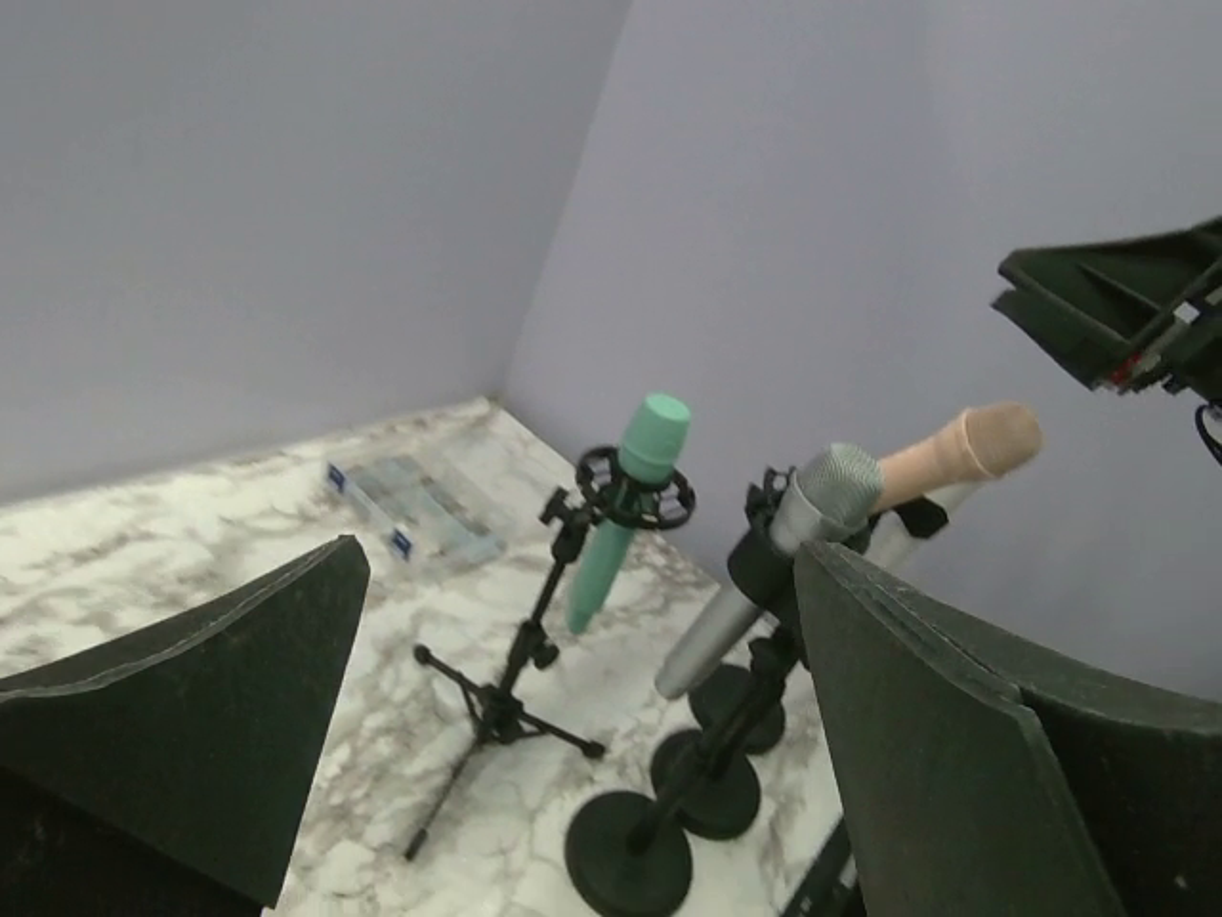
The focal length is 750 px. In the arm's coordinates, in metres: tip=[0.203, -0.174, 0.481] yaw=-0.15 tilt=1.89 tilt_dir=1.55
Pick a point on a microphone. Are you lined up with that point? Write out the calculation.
Microphone: pixel (829, 497)
Spot straight below the gripper: below the picture
Error right in the picture ≈ 0.166 m
Error up in the picture ≈ 0.234 m
Picture right, in the arm's axes = (cos(yaw), sin(yaw)) = (cos(-0.15), sin(-0.15)) = (0.989, -0.149)
Picture up, in the arm's axes = (-sin(yaw), cos(yaw)) = (0.149, 0.989)
Move = error right × picture right + error up × picture up = 0.166 × (0.989, -0.149) + 0.234 × (0.149, 0.989) = (0.199, 0.207) m
Target = tip + move = (0.203, -0.174) + (0.199, 0.207) = (0.402, 0.033) m
Length of the move = √(0.199² + 0.207²) = 0.287 m
Lined up (within 0.02 m)? 0.287 ≥ 0.02, so no
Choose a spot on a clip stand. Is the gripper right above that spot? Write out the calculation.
Clip stand: pixel (613, 497)
Spot straight below the gripper: below the picture
Error right in the picture ≈ 0.076 m
Error up in the picture ≈ 0.341 m
Picture right, in the arm's axes = (cos(yaw), sin(yaw)) = (cos(-0.15), sin(-0.15)) = (0.989, -0.149)
Picture up, in the arm's axes = (-sin(yaw), cos(yaw)) = (0.149, 0.989)
Move = error right × picture right + error up × picture up = 0.076 × (0.989, -0.149) + 0.341 × (0.149, 0.989) = (0.126, 0.326) m
Target = tip + move = (0.203, -0.174) + (0.126, 0.326) = (0.329, 0.152) m
Length of the move = √(0.126² + 0.326²) = 0.350 m
Lined up (within 0.02 m)? 0.350 ≥ 0.02, so no
